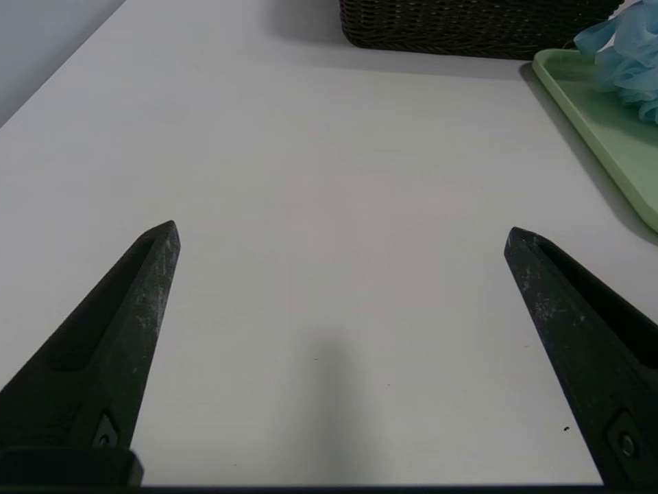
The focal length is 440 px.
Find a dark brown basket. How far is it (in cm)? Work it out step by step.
Position in the image: (476, 28)
Edge pixels: (343, 29), (582, 29)
Apparent size = 582 - 343 = 239 px
Real size ~ 22.1 cm
Depth = focal length * real size / apparent size = 440 * 22.1 / 239 = 40.7 cm
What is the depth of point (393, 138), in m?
0.325
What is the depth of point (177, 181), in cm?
27.9
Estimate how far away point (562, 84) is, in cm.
39.5
